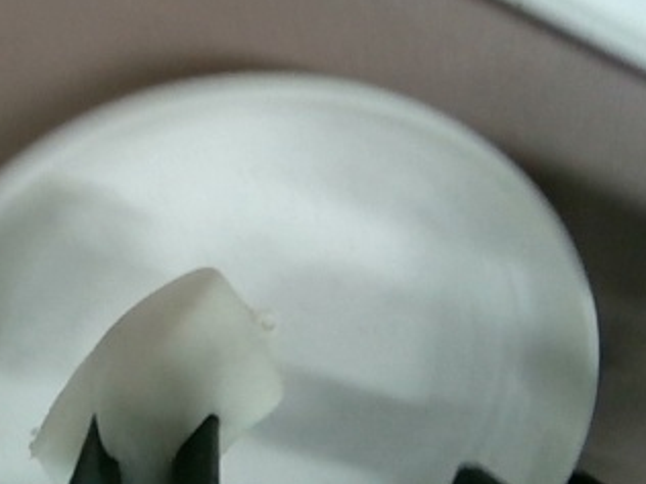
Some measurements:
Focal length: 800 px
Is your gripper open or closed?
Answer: The gripper looks open, with its dark tips spread apart at the bottom of the view.
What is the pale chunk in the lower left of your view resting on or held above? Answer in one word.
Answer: Plate
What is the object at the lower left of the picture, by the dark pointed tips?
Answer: A pale, whitish wedge-shaped piece
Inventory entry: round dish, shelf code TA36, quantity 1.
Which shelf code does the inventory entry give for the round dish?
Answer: The shelf code given for the round dish is TA36.
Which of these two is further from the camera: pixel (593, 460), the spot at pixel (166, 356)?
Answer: Pixel (593, 460)
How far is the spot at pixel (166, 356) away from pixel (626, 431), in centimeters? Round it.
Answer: 20 cm
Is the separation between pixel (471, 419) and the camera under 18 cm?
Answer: Nope
